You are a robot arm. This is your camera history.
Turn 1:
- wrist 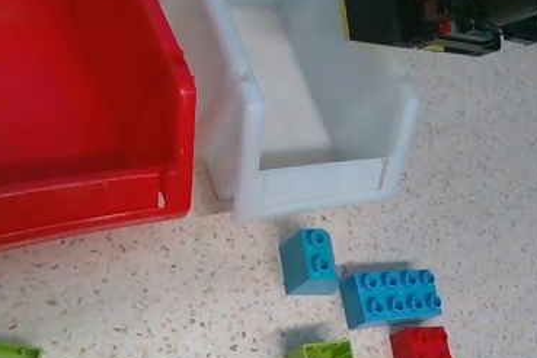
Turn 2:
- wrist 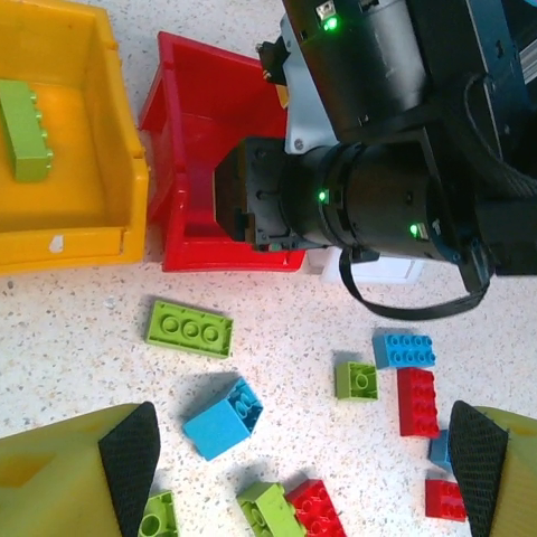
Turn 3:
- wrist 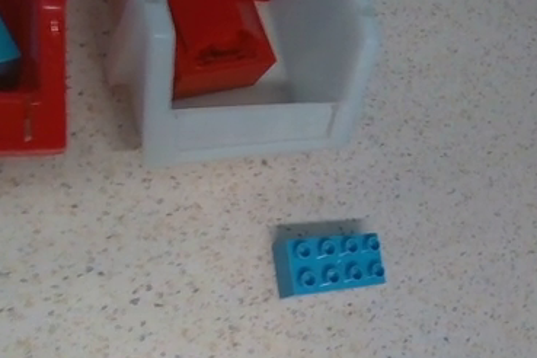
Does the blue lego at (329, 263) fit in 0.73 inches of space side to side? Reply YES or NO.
NO

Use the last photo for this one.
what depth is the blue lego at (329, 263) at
around 12.8 inches

